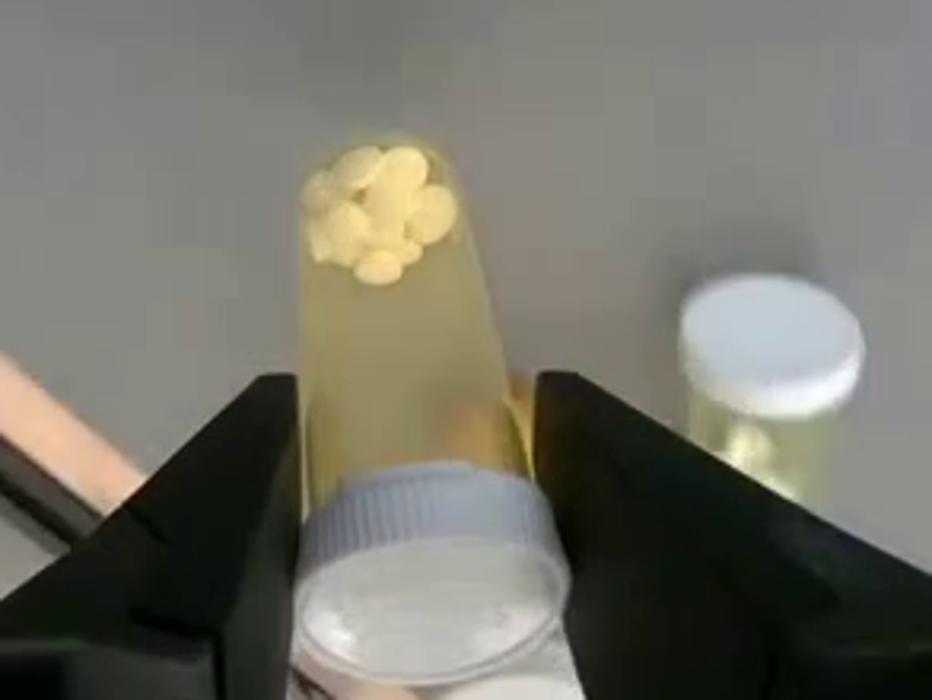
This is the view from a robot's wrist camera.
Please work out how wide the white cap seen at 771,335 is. 2.6 cm
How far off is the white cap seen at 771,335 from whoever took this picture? 16.1 cm
